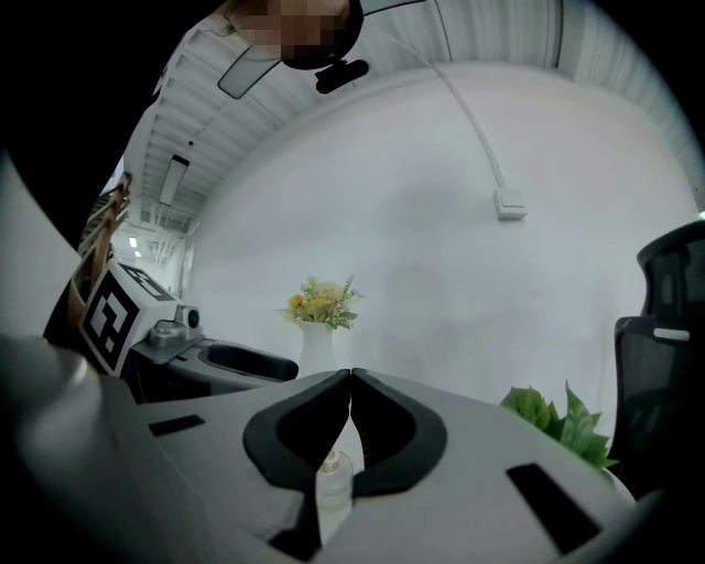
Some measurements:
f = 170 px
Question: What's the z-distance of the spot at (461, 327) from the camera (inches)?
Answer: 16.2 inches

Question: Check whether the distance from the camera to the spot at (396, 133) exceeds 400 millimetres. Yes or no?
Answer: Yes

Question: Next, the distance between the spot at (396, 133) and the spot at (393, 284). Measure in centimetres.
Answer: 68.3 centimetres

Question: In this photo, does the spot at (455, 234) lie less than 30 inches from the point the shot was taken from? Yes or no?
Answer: Yes

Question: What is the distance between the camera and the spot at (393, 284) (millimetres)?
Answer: 520 millimetres

